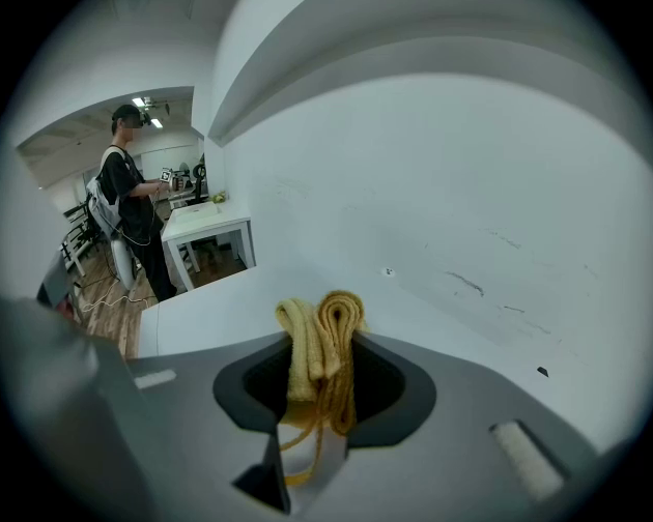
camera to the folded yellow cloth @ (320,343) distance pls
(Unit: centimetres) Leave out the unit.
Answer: 8.4
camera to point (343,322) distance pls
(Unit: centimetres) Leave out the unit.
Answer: 9.2
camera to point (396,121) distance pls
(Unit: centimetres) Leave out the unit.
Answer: 22.5
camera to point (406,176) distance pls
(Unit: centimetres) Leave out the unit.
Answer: 25.4
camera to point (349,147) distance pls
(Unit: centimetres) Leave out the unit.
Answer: 32.1
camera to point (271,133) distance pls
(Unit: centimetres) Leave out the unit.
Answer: 55.7
